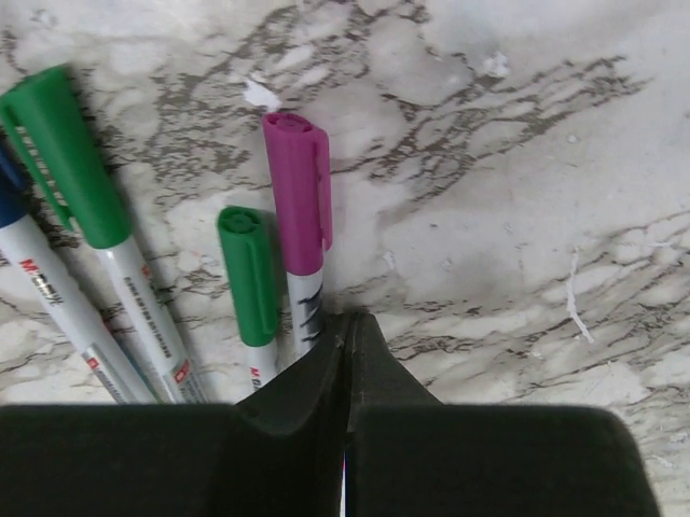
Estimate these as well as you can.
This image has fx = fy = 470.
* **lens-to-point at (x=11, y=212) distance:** 119 millimeters.
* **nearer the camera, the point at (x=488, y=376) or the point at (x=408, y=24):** The point at (x=408, y=24).
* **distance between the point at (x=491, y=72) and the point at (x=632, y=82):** 36 millimeters.
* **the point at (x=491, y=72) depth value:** 108 millimeters.
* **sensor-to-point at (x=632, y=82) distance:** 109 millimeters.
